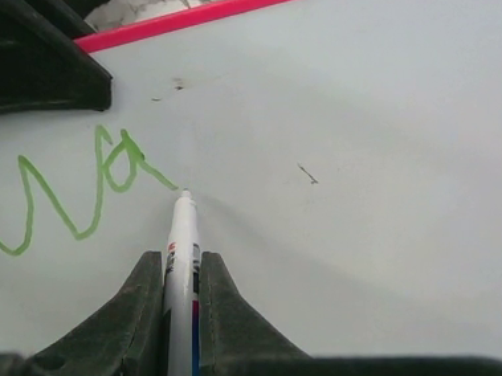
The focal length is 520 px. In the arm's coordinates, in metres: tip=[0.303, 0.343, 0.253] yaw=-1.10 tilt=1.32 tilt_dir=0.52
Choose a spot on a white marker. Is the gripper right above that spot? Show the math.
White marker: pixel (184, 253)
Where the gripper would land: (186, 266)
Gap right in the image ≈ 0.001 m
Gap up in the image ≈ 0.002 m
Image right, in the arm's axes = (cos(yaw), sin(yaw)) = (cos(-1.10), sin(-1.10)) = (0.454, -0.891)
Image up, in the arm's axes = (-sin(yaw), cos(yaw)) = (0.891, 0.454)
Move = gap right × image right + gap up × image up = 0.001 × (0.454, -0.891) + 0.002 × (0.891, 0.454) = (0.002, 0.000) m
New position = tip + move = (0.303, 0.343) + (0.002, 0.000) = (0.305, 0.343) m
Distance to move = √(0.002² + 0.000²) = 0.002 m
Lined up (within 0.02 m)? 0.002 < 0.02, so yes
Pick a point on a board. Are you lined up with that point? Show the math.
Board: pixel (396, 147)
Where the gripper would land: (186, 266)
Gap right in the image ≈ 0.073 m
Gap up in the image ≈ 0.055 m
Image right, in the arm's axes = (cos(yaw), sin(yaw)) = (cos(-1.10), sin(-1.10)) = (0.454, -0.891)
Image up, in the arm's axes = (-sin(yaw), cos(yaw)) = (0.891, 0.454)
Move = gap right × image right + gap up × image up = 0.073 × (0.454, -0.891) + 0.055 × (0.891, 0.454) = (0.082, -0.040) m
New position = tip + move = (0.303, 0.343) + (0.082, -0.040) = (0.385, 0.303) m
Distance to move = √(0.082² + (-0.040)²) = 0.091 m
Lined up (within 0.02 m)? 0.091 ≥ 0.02, so no
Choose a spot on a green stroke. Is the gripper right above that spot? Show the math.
Green stroke: pixel (126, 147)
Where the gripper would land: (186, 266)
Gap right in the image ≈ -0.027 m
Gap up in the image ≈ 0.054 m
Image right, in the arm's axes = (cos(yaw), sin(yaw)) = (cos(-1.10), sin(-1.10)) = (0.454, -0.891)
Image up, in the arm's axes = (-sin(yaw), cos(yaw)) = (0.891, 0.454)
Move = gap right × image right + gap up × image up = -0.027 × (0.454, -0.891) + 0.054 × (0.891, 0.454) = (0.036, 0.049) m
New position = tip + move = (0.303, 0.343) + (0.036, 0.049) = (0.339, 0.392) m
Distance to move = √(0.036² + 0.049²) = 0.061 m
Lined up (within 0.02 m)? 0.061 ≥ 0.02, so no
